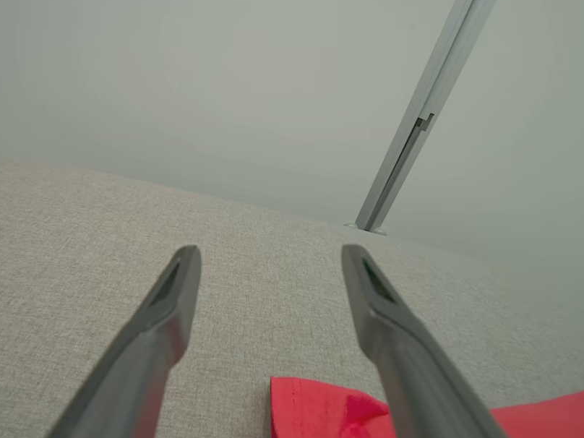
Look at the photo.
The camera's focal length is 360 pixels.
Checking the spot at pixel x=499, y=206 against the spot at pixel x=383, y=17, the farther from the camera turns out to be the spot at pixel x=499, y=206.
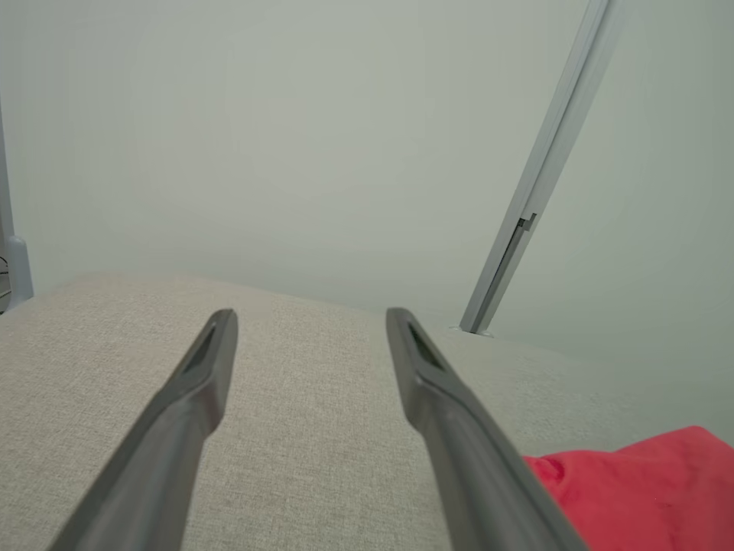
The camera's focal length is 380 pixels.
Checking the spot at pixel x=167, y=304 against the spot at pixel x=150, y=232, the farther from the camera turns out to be the spot at pixel x=150, y=232.
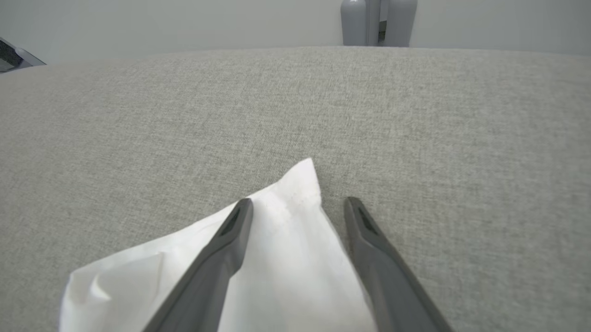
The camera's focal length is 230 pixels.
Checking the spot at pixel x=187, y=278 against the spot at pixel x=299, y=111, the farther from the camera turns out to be the spot at pixel x=299, y=111.
